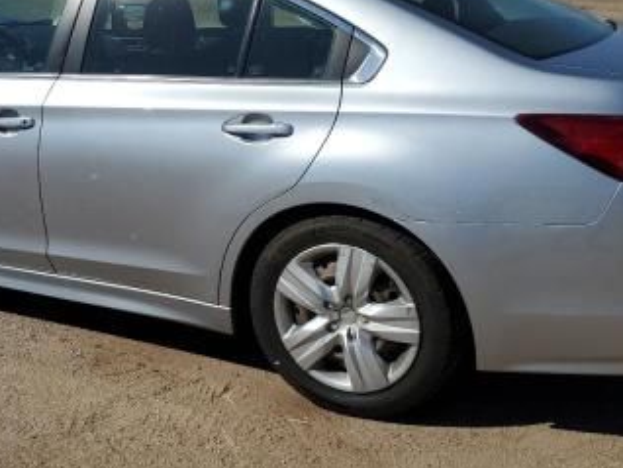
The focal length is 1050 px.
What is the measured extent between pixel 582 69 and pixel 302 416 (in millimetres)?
1465

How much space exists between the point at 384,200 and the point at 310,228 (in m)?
0.29

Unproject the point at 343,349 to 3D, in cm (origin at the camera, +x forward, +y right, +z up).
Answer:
(354, 10, -38)

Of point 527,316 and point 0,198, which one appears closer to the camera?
point 527,316

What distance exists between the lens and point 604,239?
317 cm

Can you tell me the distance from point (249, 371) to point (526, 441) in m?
1.05

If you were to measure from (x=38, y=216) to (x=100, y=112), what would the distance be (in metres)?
0.51

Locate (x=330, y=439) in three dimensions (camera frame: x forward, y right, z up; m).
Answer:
(3.51, 0.06, -0.67)

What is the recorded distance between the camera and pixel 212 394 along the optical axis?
382cm

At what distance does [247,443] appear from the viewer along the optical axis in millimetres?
3491

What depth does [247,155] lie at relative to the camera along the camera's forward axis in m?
3.49

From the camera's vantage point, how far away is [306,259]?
138 inches

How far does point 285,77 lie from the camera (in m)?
3.52

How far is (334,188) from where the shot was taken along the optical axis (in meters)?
3.35

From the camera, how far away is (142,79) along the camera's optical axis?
12.2 feet

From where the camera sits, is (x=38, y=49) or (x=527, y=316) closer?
(x=527, y=316)

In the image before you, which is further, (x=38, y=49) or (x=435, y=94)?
(x=38, y=49)

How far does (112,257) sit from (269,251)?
669mm

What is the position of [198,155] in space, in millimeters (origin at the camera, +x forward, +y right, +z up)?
(3566, -383, 266)

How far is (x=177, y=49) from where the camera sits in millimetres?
3752

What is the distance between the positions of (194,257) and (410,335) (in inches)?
31.6
